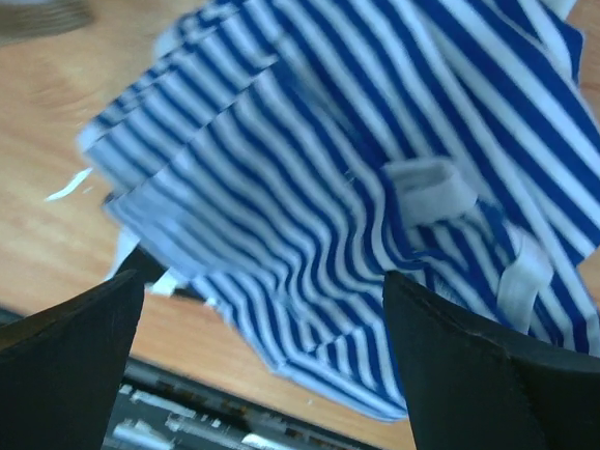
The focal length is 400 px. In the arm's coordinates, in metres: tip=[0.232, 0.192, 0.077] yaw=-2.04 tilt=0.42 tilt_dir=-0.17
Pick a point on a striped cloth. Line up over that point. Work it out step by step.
Striped cloth: pixel (319, 137)
Going straight down, the gripper lands at: (268, 256)
Error right in the picture ≈ 0.018 m
Error up in the picture ≈ 0.052 m
Picture right, in the arm's axes = (cos(yaw), sin(yaw)) = (cos(-2.04), sin(-2.04)) = (-0.452, -0.892)
Picture up, in the arm's axes = (-sin(yaw), cos(yaw)) = (0.892, -0.452)
Move = error right × picture right + error up × picture up = 0.018 × (-0.452, -0.892) + 0.052 × (0.892, -0.452) = (0.038, -0.040) m
Goal = tip + move = (0.232, 0.192) + (0.038, -0.040) = (0.270, 0.152) m
Length of the move = √(0.038² + (-0.040)²) = 0.055 m
Lined up to begin with (within 0.02 m)? 0.055 ≥ 0.02, so no
